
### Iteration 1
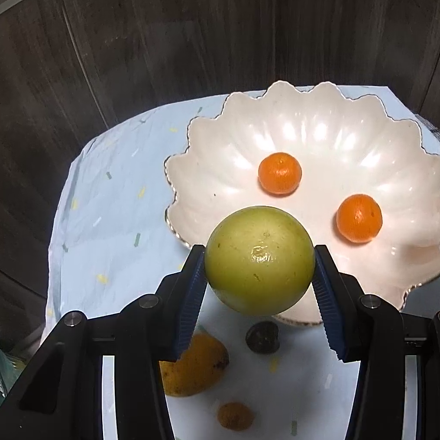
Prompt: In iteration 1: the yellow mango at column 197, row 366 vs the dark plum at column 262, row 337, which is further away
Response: The dark plum.


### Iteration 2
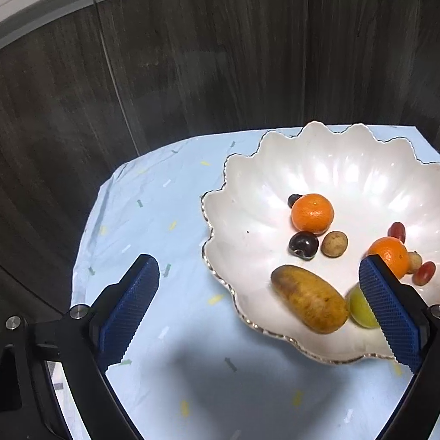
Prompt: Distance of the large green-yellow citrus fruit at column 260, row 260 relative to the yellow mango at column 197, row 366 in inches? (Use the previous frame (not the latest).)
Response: Approximately 5.3 inches.

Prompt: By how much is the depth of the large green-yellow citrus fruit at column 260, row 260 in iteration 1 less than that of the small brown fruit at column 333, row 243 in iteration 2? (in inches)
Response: 6.4 inches.

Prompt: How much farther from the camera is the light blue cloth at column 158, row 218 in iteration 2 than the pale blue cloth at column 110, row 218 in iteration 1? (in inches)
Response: 1.6 inches.

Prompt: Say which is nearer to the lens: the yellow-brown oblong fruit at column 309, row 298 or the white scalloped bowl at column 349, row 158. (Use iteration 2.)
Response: The yellow-brown oblong fruit.

